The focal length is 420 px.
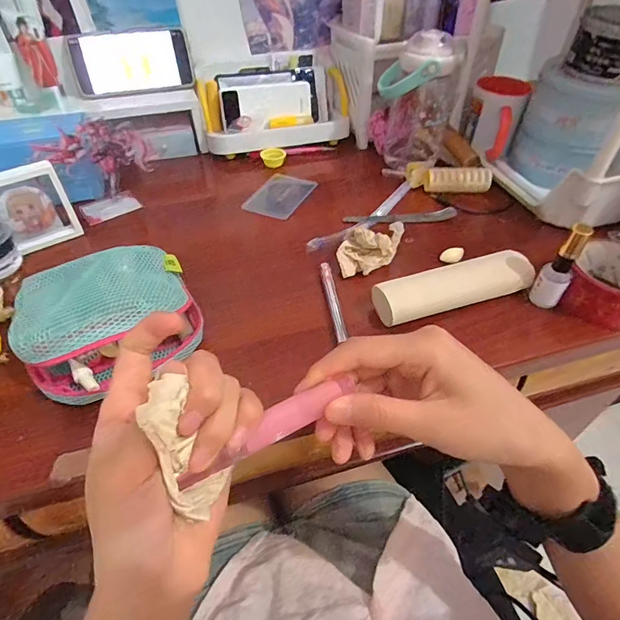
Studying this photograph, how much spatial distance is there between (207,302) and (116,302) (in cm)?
48.0

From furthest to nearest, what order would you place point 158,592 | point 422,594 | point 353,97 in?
point 353,97, point 422,594, point 158,592

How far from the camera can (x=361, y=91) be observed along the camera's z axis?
633 millimetres

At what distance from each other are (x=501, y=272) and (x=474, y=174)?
19.0cm

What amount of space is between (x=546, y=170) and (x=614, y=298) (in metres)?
0.262

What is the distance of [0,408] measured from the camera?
377 mm

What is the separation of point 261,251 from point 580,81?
57.0 cm

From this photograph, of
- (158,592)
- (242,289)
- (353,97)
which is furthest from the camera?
(242,289)

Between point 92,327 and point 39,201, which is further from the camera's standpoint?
point 39,201

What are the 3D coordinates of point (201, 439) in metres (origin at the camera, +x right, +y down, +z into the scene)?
(-0.050, 0.060, 0.194)

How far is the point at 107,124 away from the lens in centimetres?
49.3

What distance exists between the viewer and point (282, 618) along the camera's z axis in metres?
0.387

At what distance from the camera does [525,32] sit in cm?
83.3

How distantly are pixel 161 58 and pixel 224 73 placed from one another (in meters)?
0.100

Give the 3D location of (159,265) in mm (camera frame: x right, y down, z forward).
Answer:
(-148, -44, 409)

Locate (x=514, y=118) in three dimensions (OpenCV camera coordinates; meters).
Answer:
(0.297, -0.278, 0.605)

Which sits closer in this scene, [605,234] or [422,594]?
[422,594]

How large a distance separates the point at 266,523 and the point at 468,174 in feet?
1.715

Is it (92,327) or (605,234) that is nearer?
(92,327)

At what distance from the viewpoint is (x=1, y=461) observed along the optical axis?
37.1 cm

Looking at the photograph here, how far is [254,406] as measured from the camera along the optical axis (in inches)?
8.21

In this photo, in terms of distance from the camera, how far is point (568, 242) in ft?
1.275

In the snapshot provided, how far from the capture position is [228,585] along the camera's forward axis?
0.434 m
